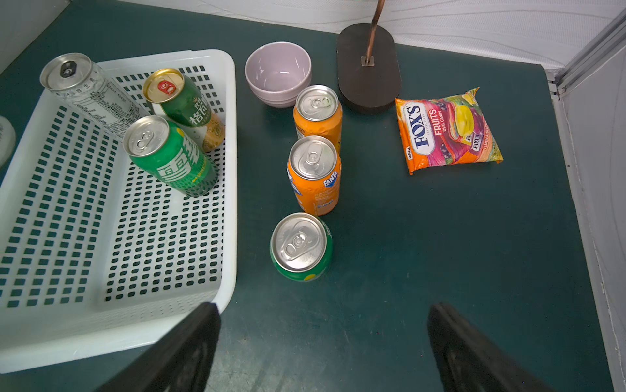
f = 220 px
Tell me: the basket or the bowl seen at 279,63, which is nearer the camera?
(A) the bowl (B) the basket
B
